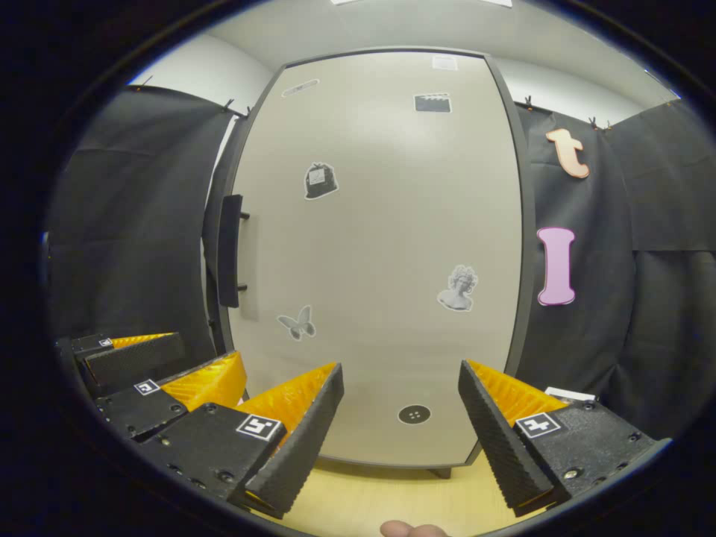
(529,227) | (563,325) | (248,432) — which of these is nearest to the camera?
(248,432)

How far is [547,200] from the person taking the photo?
59.9 cm

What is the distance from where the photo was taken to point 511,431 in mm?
56

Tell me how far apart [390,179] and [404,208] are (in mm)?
35

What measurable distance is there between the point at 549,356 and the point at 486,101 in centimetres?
85.9

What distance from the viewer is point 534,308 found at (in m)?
0.608

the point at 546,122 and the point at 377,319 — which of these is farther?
the point at 546,122

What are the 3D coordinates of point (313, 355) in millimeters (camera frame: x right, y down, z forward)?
(-46, 96, 221)

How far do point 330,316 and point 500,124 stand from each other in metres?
0.298

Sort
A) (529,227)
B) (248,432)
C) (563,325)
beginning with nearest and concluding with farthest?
1. (248,432)
2. (529,227)
3. (563,325)

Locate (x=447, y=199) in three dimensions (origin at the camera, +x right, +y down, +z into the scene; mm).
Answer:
(80, -73, 202)

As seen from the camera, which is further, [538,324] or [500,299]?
[538,324]

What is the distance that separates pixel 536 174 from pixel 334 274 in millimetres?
842

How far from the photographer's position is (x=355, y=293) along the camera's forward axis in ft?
0.705

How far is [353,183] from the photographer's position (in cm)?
21.2

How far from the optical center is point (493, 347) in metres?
0.198

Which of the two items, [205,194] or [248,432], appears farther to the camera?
[205,194]

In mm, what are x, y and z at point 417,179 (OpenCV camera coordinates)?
(53, -95, 205)

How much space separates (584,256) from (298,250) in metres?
0.878

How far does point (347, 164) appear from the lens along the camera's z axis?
8.34 inches

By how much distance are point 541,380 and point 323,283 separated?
2.875ft

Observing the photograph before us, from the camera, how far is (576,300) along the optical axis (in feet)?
1.805

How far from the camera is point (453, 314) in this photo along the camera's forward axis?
8.03 inches
